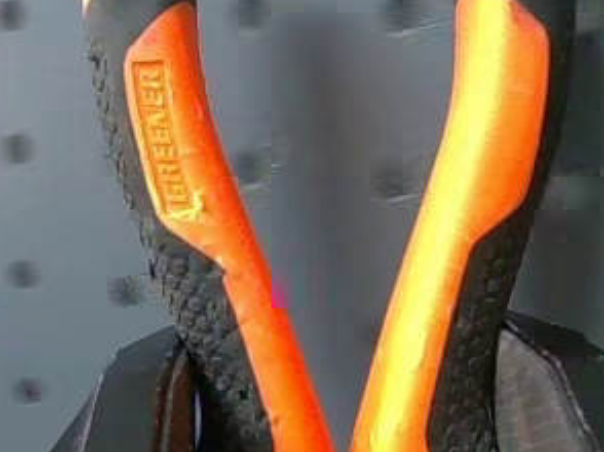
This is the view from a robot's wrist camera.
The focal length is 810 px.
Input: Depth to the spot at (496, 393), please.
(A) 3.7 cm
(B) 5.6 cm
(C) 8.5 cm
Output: C
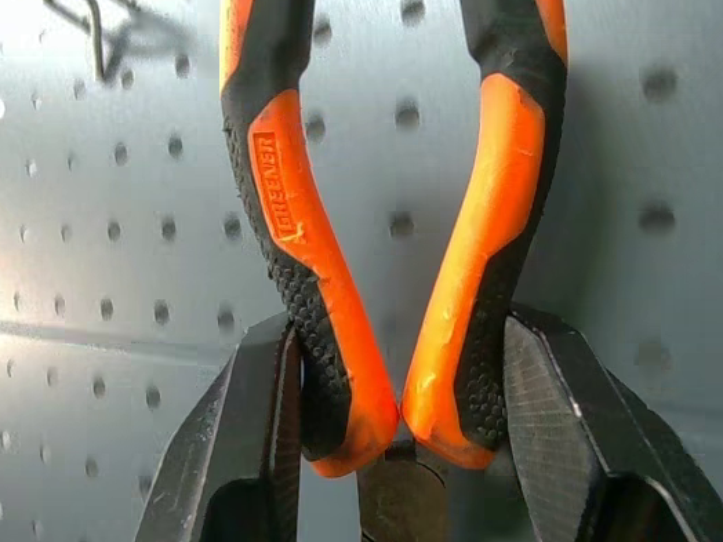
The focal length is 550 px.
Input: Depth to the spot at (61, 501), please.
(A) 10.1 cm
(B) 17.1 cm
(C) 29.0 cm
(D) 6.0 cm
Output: B
